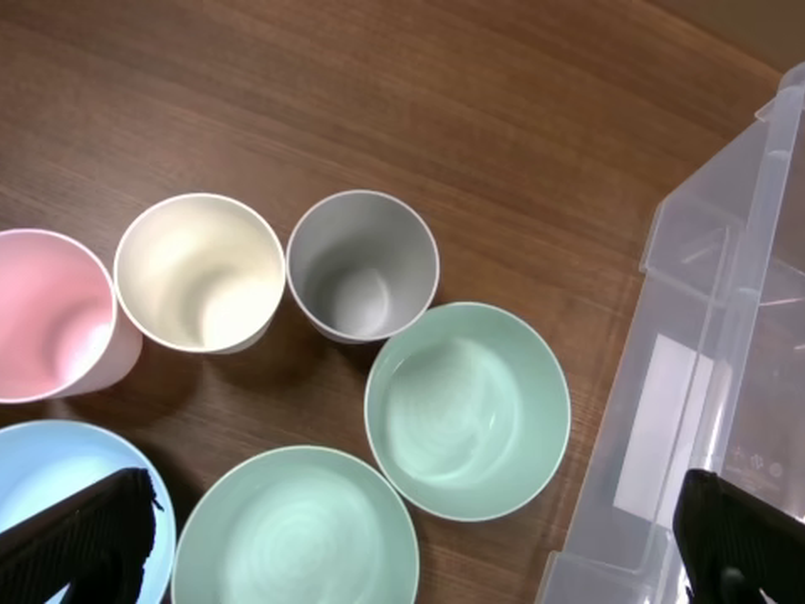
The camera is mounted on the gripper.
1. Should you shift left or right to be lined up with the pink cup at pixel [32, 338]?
left
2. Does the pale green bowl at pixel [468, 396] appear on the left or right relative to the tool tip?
right
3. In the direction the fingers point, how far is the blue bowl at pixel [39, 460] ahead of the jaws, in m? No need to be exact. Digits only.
0.15
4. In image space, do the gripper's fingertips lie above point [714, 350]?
No.
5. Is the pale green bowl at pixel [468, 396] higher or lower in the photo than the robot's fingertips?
Higher.
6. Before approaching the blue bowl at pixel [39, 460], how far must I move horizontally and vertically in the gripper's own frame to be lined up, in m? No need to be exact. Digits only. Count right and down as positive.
[-0.20, 0.13]
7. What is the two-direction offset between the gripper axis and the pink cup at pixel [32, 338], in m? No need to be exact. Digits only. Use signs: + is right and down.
[-0.21, 0.07]
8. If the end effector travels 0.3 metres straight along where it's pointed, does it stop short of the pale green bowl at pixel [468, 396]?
No.
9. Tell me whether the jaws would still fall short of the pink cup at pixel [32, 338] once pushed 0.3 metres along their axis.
No.
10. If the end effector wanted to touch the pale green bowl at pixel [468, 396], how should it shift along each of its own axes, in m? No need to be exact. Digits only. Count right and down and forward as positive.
[0.03, 0.14, 0.22]
